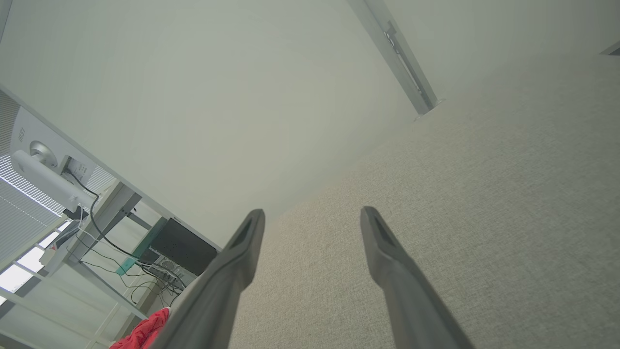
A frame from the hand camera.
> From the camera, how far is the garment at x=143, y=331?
52.7 cm
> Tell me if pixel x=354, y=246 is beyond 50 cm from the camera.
no
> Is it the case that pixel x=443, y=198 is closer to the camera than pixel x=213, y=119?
yes
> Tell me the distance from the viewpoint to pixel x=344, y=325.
24.6 cm
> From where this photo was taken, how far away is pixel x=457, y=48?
63.6 cm
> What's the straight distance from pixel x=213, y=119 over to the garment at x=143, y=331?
61.0 cm
